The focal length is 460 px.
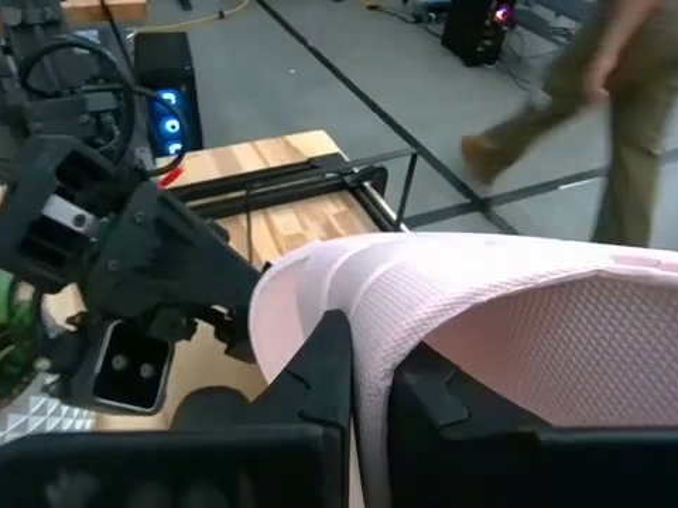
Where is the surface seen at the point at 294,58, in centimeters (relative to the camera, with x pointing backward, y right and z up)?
(-326.2, -31.8, 139.1)

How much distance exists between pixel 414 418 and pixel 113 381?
8.20 inches

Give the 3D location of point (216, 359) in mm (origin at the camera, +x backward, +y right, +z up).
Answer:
(-512, -136, -117)

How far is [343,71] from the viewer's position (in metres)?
3.158

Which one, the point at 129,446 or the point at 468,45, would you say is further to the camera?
the point at 468,45

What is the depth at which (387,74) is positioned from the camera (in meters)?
3.190

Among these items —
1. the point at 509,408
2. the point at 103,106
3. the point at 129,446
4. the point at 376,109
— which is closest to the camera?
the point at 129,446

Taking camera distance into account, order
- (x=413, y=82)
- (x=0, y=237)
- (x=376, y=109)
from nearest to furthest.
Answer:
(x=0, y=237), (x=376, y=109), (x=413, y=82)

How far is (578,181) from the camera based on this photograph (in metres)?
2.442

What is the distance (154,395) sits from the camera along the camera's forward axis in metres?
0.246

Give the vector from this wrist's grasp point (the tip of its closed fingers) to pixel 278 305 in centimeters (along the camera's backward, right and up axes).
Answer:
(-6.5, -3.0, -0.1)

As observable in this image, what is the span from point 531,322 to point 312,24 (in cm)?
411.0

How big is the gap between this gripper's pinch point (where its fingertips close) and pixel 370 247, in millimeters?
28

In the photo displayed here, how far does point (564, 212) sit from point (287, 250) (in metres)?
1.981

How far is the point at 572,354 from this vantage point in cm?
12.7

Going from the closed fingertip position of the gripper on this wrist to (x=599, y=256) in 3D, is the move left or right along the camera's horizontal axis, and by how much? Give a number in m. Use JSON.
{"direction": "right", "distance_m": 0.047}

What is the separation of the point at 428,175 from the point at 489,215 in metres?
0.379

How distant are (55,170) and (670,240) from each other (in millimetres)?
2519

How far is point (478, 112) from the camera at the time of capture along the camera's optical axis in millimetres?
2892

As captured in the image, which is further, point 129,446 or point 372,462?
point 372,462

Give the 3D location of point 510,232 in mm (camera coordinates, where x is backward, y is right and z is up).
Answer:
(-2096, 768, 99)

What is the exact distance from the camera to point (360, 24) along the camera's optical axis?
3822mm

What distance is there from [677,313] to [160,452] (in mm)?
124

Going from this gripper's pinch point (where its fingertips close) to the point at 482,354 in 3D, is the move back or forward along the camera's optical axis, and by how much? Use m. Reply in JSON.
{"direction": "forward", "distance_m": 0.026}

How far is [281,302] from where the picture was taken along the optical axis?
17.4 centimetres

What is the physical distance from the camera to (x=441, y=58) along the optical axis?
11.314 feet

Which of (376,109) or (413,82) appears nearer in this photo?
(376,109)
